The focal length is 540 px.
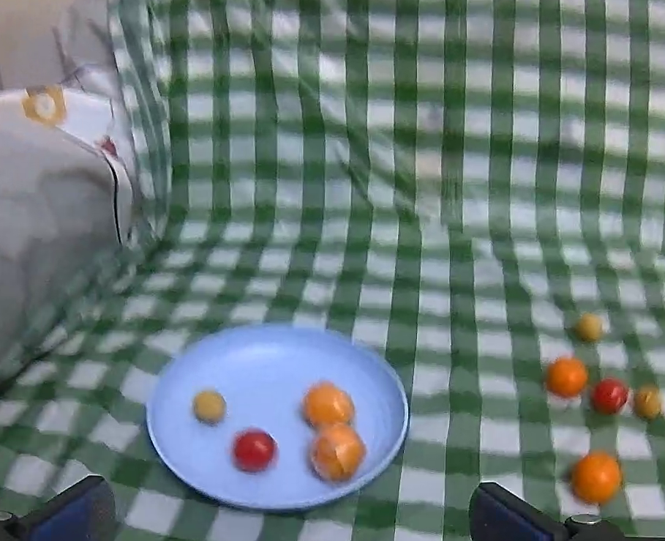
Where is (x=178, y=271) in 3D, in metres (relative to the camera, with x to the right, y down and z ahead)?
(-0.176, -0.002, 0.613)

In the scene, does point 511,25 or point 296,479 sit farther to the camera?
point 511,25

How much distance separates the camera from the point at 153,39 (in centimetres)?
65.1

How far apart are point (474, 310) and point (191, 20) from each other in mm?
507

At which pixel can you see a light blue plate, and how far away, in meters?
[283, 348], 0.480 meters

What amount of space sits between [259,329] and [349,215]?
247 millimetres

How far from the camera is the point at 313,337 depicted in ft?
1.583

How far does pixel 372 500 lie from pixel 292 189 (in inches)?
17.31

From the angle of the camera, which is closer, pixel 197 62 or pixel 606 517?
pixel 606 517

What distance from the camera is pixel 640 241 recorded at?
632 mm

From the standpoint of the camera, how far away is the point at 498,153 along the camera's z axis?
2.157 ft

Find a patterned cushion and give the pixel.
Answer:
(56,114)

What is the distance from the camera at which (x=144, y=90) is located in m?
0.635

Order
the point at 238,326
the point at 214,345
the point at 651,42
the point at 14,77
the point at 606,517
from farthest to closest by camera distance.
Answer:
the point at 14,77
the point at 651,42
the point at 238,326
the point at 214,345
the point at 606,517

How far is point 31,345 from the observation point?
0.458m

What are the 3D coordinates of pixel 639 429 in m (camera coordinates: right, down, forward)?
(0.267, 0.125, 0.403)

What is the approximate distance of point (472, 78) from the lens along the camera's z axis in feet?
2.076

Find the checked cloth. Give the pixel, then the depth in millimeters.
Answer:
[517,158], 654 millimeters

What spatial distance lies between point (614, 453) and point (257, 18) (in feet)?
2.049

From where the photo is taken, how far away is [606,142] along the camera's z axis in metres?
0.625
